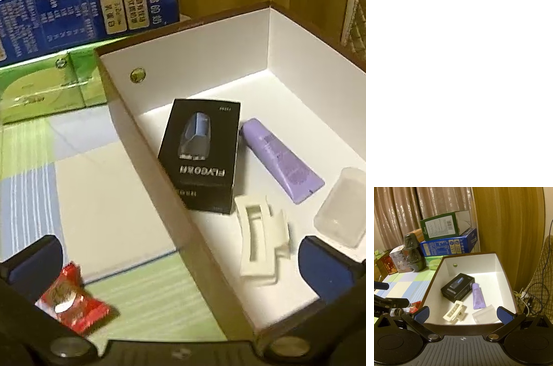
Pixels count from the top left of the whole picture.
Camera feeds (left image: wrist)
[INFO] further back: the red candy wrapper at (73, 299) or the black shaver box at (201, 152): black shaver box
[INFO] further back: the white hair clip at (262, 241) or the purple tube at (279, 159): purple tube
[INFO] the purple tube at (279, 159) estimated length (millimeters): 113
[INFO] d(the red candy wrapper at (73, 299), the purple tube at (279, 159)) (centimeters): 26
